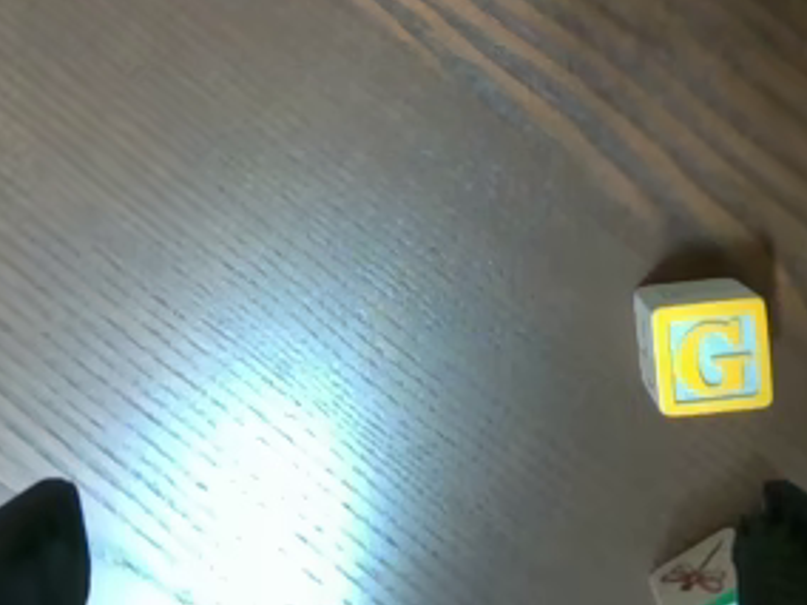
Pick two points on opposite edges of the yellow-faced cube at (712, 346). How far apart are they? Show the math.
True span ≈ 3.3 cm
Opposite edges: (641, 353), (769, 341)
Apparent span = √((769 - 641)² + (353 - 341)²) = 129 px
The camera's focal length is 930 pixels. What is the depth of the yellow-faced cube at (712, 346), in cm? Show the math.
Distance from the camera = focal length × true span / apparent span = 930 × 3.3 / 129 = 23.8 cm
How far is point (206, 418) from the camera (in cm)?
28.9
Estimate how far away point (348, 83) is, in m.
0.274
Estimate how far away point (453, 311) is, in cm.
27.9
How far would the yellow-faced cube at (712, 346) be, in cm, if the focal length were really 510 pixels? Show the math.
Distance from the camera = focal length × true span / apparent span = 510 × 3.3 / 129 = 13.0 cm
